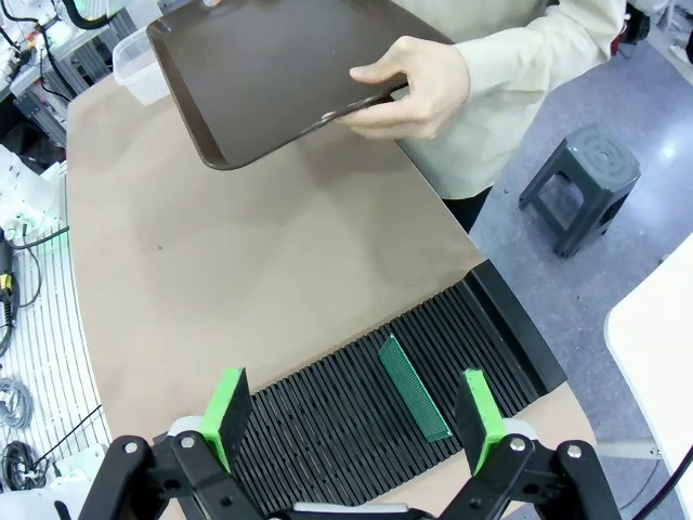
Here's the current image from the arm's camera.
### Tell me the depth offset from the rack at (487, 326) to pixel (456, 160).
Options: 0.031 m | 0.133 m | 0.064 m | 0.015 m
0.133 m

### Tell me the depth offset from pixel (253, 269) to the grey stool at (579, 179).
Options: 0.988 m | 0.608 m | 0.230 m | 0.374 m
0.608 m

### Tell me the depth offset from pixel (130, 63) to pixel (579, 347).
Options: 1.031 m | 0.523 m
0.523 m

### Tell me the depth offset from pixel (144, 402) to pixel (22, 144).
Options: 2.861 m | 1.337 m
1.337 m

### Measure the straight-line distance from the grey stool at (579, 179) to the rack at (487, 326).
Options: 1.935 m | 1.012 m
1.012 m

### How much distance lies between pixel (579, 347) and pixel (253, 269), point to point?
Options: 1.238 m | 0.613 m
1.238 m

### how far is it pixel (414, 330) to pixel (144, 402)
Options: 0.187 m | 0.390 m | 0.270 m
0.390 m

